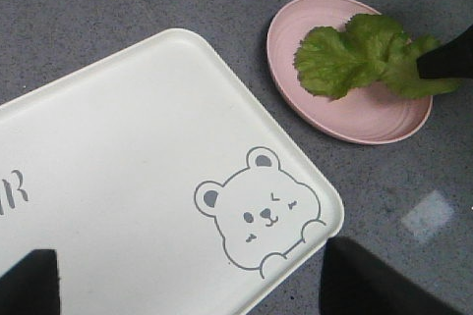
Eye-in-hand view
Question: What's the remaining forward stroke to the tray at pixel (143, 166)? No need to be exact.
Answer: 12 in.

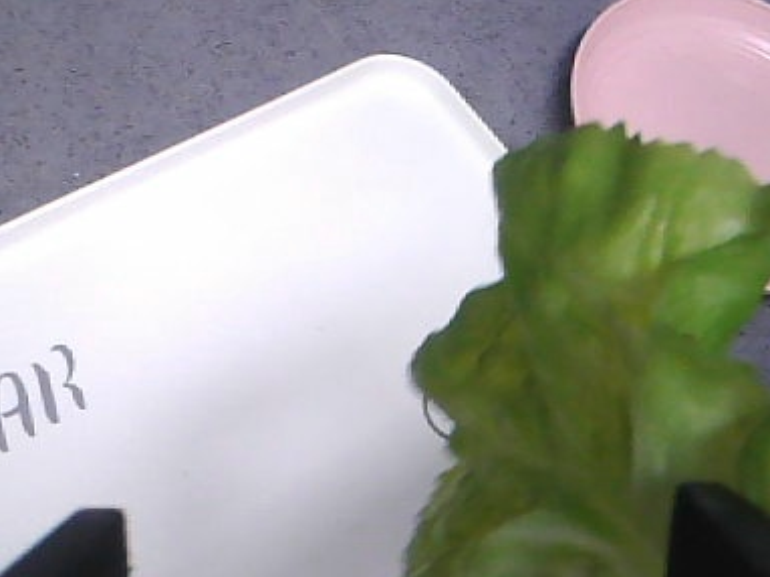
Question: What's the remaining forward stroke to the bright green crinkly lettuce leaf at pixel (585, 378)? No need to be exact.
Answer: 1 in.

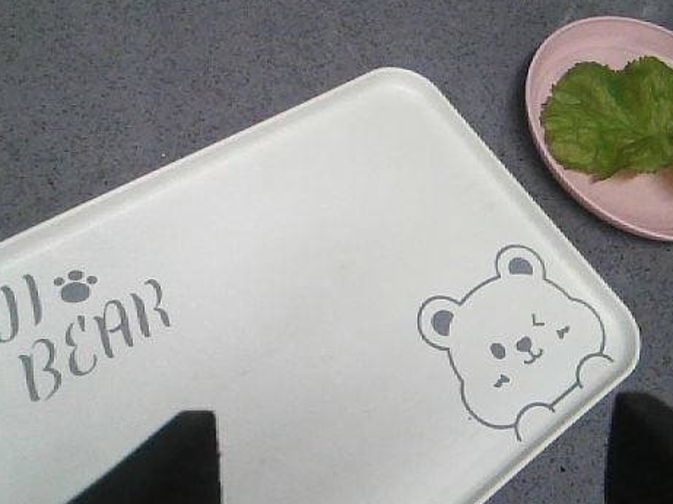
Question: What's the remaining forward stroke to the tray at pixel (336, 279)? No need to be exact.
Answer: 12 in.

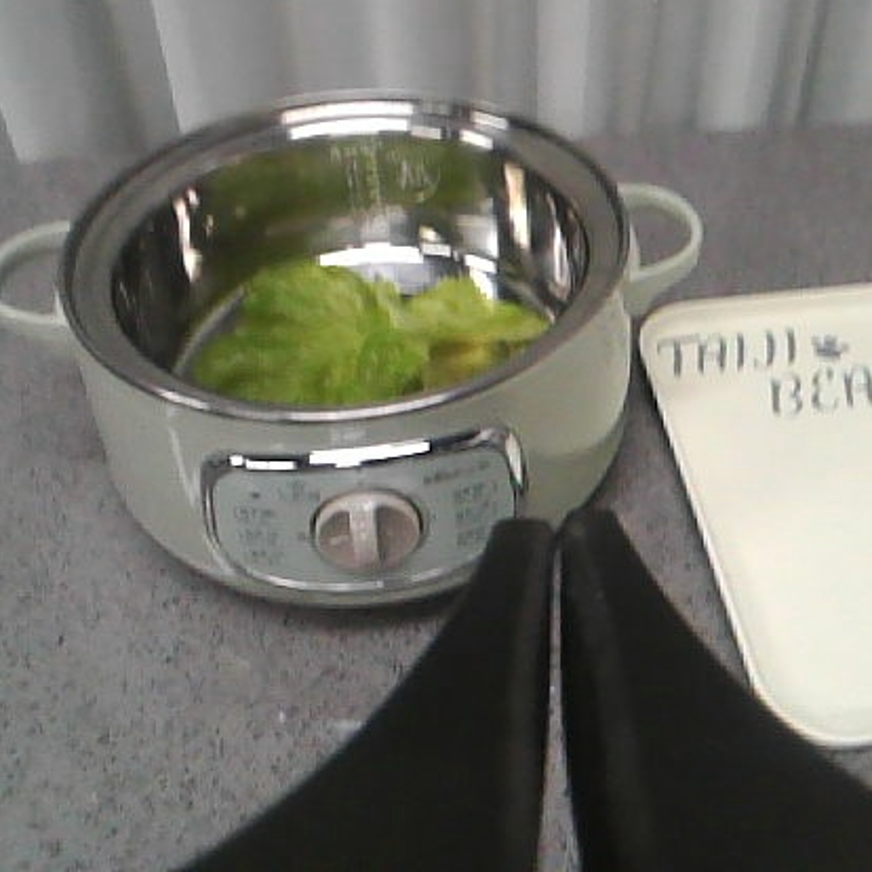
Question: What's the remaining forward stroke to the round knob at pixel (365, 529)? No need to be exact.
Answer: 9 in.

